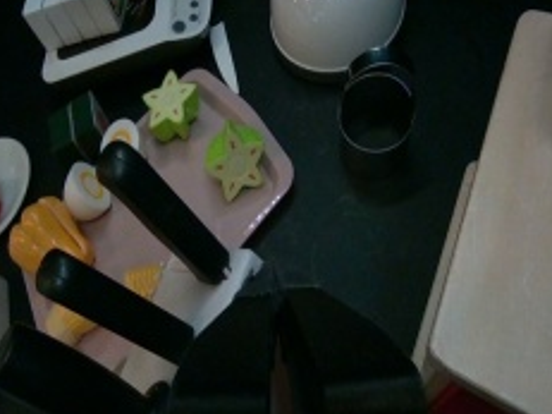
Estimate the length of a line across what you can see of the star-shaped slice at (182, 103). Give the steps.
Real size ≈ 4.5 cm
Edges: (150, 109), (200, 101)
Size in the image = √((200 - 150)² + (109 - 101)²) = 51 px
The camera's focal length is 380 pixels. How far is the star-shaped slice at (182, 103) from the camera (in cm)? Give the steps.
Depth = focal length × real size / size in the image = 380 × 4.5 / 51 = 33.5 cm
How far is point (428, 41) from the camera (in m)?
0.326
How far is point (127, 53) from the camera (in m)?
0.363
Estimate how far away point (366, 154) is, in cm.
26.7
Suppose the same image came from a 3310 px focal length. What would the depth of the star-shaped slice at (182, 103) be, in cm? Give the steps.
Depth = focal length × real size / size in the image = 3310 × 4.5 / 51 = 292.1 cm
